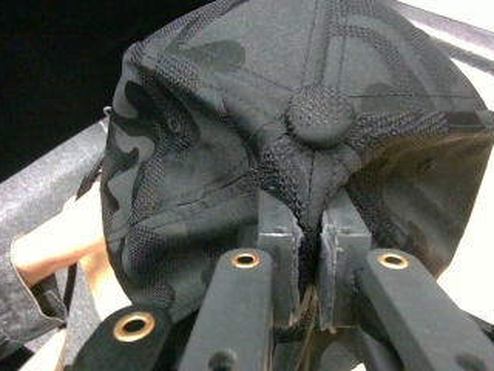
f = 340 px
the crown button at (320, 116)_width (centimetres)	2
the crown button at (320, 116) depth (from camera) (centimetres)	10
